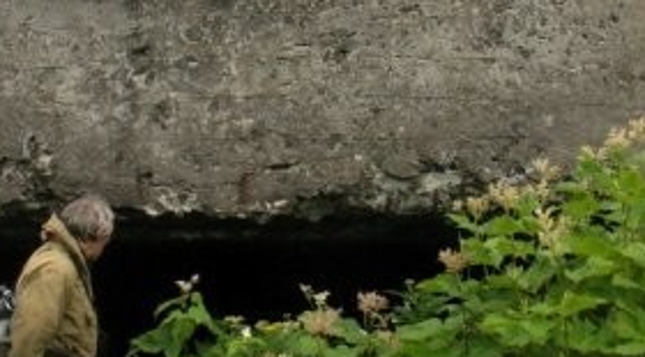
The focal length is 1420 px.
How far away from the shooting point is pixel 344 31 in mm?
5745

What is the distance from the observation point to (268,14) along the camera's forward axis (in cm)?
576

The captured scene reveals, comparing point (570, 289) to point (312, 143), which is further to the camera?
point (312, 143)

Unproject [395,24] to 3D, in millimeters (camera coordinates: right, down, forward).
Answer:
(293, -625, 5770)

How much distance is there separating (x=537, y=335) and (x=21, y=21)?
2.93 metres

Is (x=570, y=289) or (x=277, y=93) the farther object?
(x=277, y=93)

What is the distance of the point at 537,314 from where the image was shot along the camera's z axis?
4.03 m

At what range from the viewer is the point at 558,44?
19.3 feet

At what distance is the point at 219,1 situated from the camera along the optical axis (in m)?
5.78

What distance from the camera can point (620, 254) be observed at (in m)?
4.16

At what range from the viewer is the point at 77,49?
5836 mm

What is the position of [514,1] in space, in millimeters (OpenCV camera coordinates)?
(788, -728, 5872)

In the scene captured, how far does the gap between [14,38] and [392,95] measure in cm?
160

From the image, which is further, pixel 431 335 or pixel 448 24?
pixel 448 24

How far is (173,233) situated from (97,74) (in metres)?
0.73

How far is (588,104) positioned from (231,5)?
151 cm

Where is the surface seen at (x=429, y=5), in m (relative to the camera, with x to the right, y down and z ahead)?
(0.43, -0.70, 5.81)

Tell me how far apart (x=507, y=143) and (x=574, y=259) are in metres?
1.47

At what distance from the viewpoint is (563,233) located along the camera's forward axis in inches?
166

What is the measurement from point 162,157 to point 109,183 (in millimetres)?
241

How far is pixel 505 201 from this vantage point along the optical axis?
437cm
